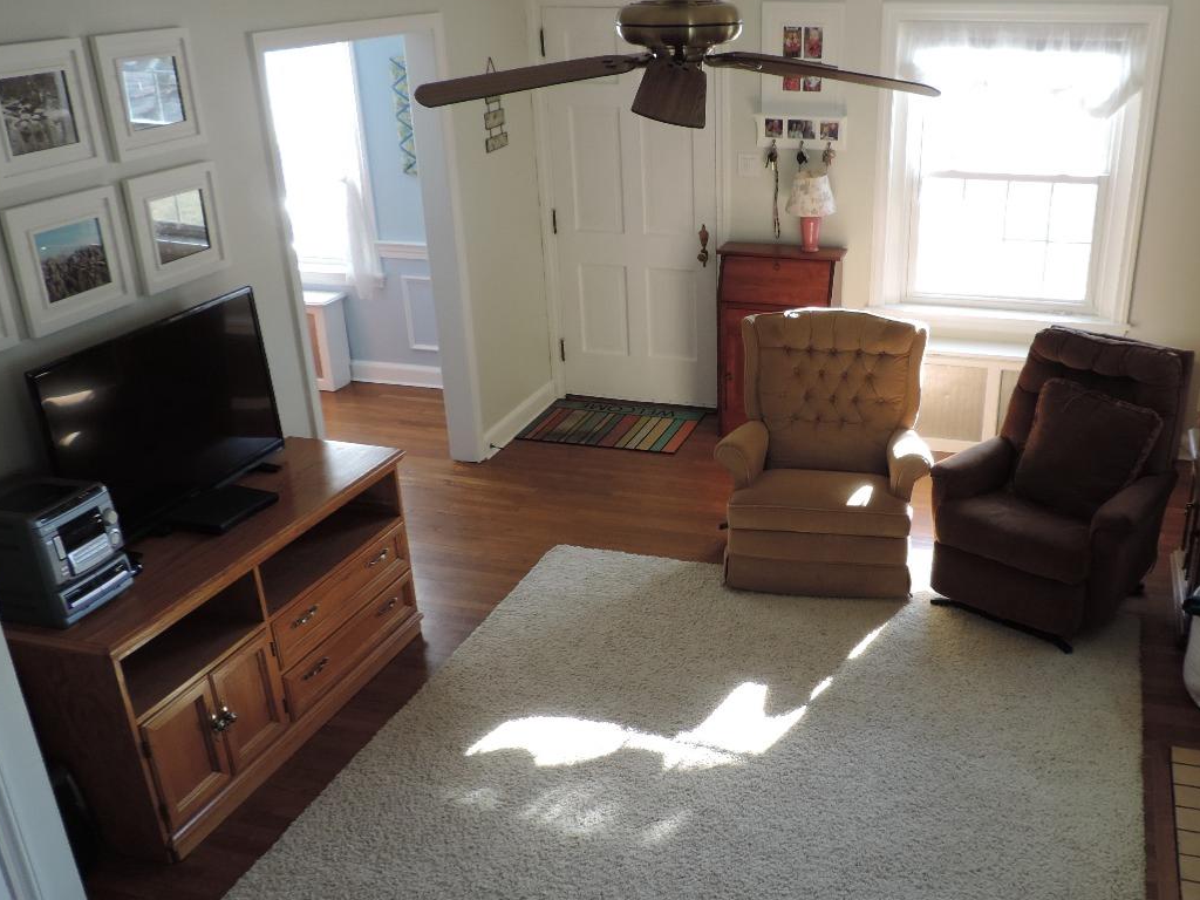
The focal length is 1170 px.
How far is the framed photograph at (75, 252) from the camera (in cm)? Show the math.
Endpoints: (55, 197), (85, 321)
Real size ~ 36.3 cm
Size in the image = sqrt((85 - 55)**2 + (321 - 197)**2) = 128 px
Depth = focal length * real size / size in the image = 1170 * 36.3 / 128 = 331.8 cm
